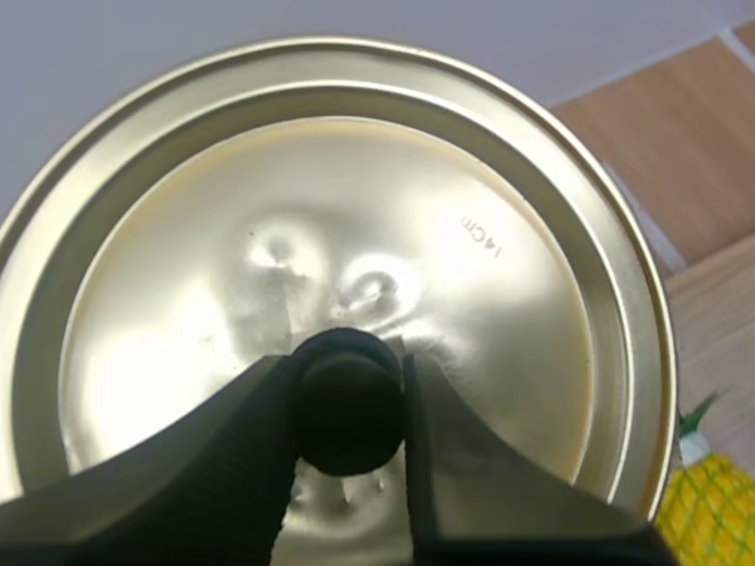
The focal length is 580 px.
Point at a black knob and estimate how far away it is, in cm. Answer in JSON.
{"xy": [349, 401], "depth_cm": 11.6}
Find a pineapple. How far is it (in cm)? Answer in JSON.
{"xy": [728, 526], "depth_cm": 24.5}
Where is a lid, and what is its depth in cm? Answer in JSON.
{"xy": [313, 282], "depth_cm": 14.8}
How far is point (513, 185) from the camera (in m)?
0.153
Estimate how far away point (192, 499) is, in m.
0.072
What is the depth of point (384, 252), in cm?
15.0
